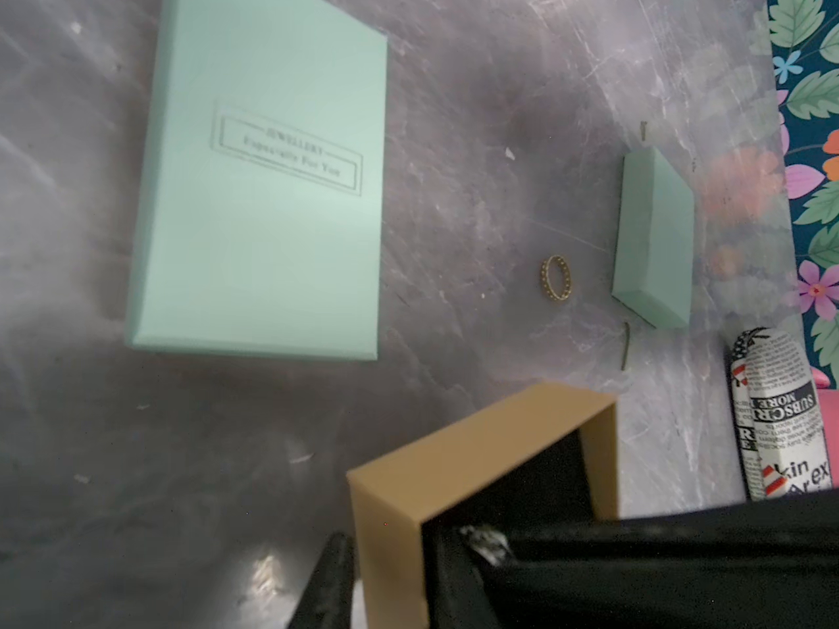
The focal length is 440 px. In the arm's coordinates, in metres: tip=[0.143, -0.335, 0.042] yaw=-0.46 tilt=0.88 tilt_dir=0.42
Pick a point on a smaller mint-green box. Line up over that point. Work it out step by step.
Smaller mint-green box: at (655, 216)
Spot straight below the gripper: (324, 516)
Error right in the picture ≈ 0.173 m
Error up in the picture ≈ 0.111 m
Picture right, in the arm's axes = (cos(yaw), sin(yaw)) = (cos(-0.46), sin(-0.46)) = (0.896, -0.444)
Picture up, in the arm's axes = (-sin(yaw), cos(yaw)) = (0.444, 0.896)
Move = error right · picture right + error up · picture up = 0.173 · (0.896, -0.444) + 0.111 · (0.444, 0.896) = (0.204, 0.023) m
Goal = tip + move = (0.143, -0.335) + (0.204, 0.023) = (0.347, -0.312) m
Length of the move = √(0.204² + 0.023²) = 0.205 m
Lined up before moving (within 0.02 m)? 0.205 ≥ 0.02, so no
